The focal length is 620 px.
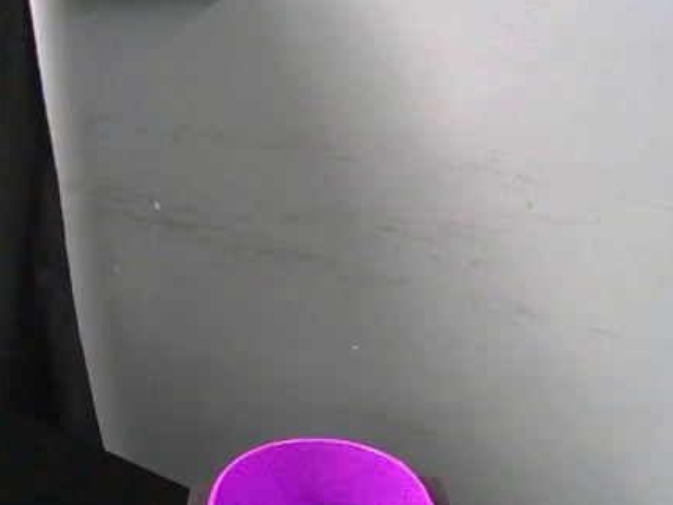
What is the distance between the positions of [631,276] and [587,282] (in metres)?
0.040

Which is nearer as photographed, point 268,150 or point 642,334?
point 642,334

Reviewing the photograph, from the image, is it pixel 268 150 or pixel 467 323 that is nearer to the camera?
pixel 467 323

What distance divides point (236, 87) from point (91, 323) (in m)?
0.483

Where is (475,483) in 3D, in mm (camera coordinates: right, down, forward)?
(168, 280, 758)

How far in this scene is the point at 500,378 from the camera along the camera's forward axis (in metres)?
0.712

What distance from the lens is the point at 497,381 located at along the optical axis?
715 millimetres

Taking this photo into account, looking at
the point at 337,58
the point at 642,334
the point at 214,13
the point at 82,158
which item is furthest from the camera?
the point at 82,158

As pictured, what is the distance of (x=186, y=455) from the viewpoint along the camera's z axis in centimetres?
97.3

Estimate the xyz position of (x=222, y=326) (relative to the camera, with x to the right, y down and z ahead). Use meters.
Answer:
(-0.163, 0.105, 0.870)

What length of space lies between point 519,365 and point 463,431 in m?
0.113

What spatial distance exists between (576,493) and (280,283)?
1.384ft

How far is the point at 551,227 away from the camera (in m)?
0.653

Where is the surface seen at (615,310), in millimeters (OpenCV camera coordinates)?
(277, 59, 645)

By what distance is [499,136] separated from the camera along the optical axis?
0.656m

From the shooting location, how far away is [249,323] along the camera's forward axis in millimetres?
846

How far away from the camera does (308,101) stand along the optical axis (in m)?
0.736

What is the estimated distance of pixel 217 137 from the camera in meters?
0.802

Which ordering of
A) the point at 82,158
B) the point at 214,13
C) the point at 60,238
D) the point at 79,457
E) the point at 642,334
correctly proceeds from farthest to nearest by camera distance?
1. the point at 82,158
2. the point at 60,238
3. the point at 214,13
4. the point at 642,334
5. the point at 79,457

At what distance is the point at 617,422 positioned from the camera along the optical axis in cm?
67.0

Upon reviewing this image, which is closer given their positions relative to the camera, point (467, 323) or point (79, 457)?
point (79, 457)

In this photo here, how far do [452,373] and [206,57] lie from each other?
0.494 m

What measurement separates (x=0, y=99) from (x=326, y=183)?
478mm
